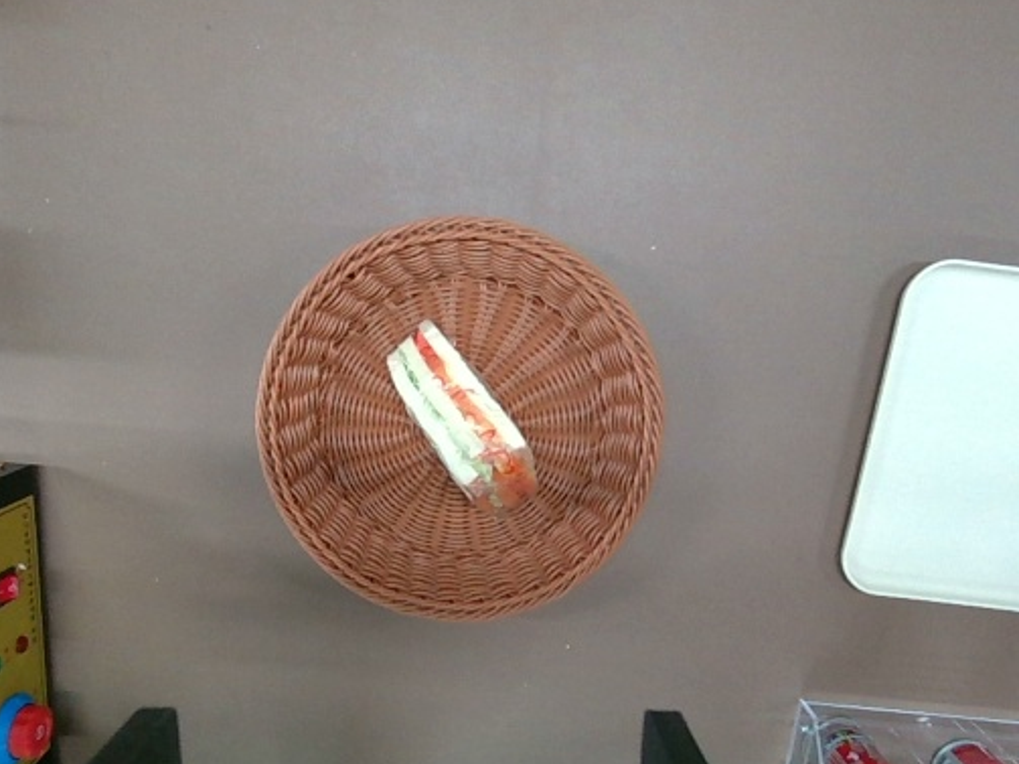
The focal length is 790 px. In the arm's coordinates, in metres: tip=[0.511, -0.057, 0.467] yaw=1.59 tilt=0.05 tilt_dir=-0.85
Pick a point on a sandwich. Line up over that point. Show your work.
Sandwich: pixel (460, 418)
Where the gripper would land: (473, 446)
Error right in the image ≈ -0.009 m
Error up in the image ≈ 0.015 m
Image right, in the arm's axes = (cos(yaw), sin(yaw)) = (cos(1.59), sin(1.59)) = (-0.019, 1.000)
Image up, in the arm's axes = (-sin(yaw), cos(yaw)) = (-1.000, -0.019)
Move = error right × image right + error up × image up = -0.009 × (-0.019, 1.000) + 0.015 × (-1.000, -0.019) = (-0.015, -0.009) m
New position = tip + move = (0.511, -0.057) + (-0.015, -0.009) = (0.496, -0.066) m
Distance to move = √((-0.015)² + (-0.009)²) = 0.017 m
Lined up before the move (within 0.02 m)? 0.017 < 0.02, so yes
